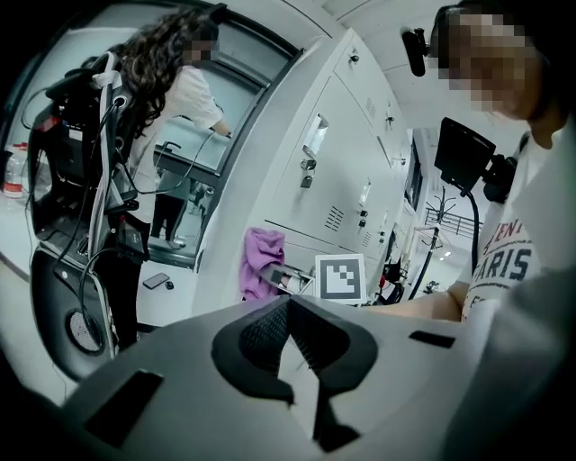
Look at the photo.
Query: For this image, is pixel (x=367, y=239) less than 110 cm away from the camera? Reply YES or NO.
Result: YES
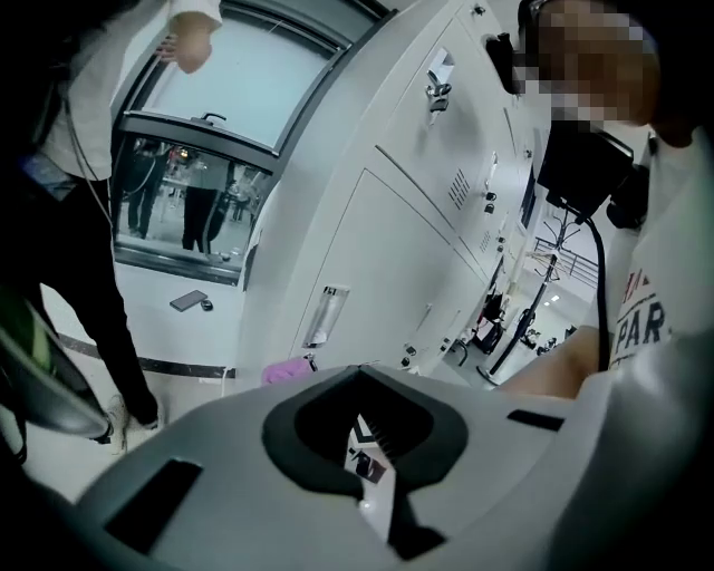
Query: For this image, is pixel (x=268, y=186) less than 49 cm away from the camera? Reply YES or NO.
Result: NO
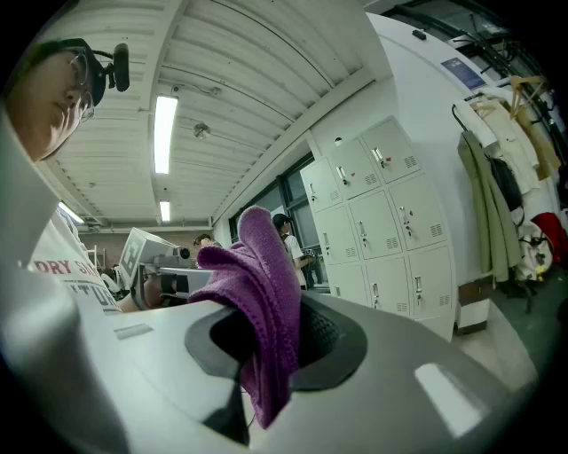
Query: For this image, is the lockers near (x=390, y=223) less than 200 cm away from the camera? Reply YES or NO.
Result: YES
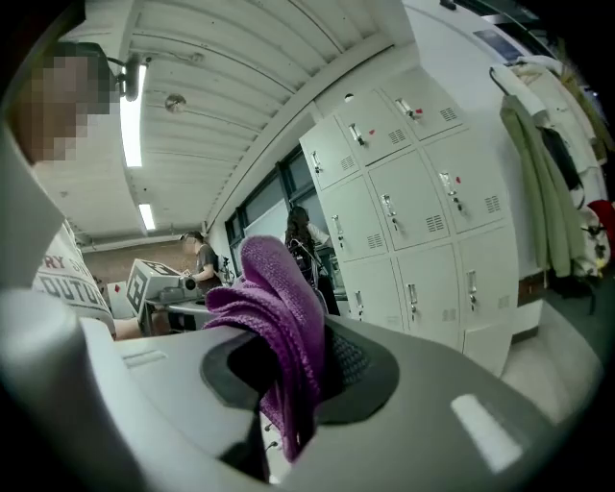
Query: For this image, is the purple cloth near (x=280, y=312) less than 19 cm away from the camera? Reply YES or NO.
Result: YES
